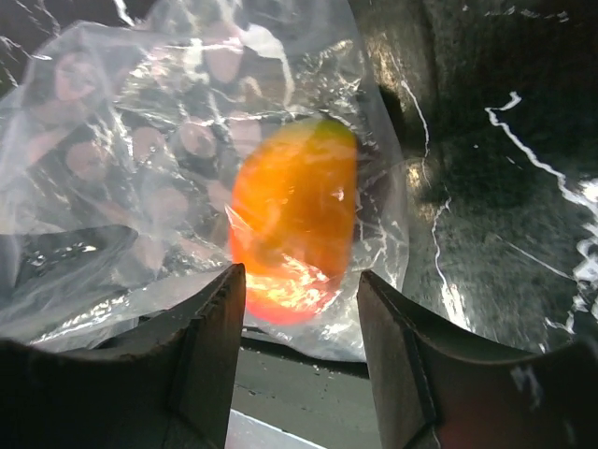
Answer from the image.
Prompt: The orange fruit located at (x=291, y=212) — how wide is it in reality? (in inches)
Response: 2.2 inches.

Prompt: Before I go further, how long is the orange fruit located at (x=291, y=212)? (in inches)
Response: 3.7 inches.

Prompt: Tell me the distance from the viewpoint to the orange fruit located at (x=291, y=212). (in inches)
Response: 6.0 inches.

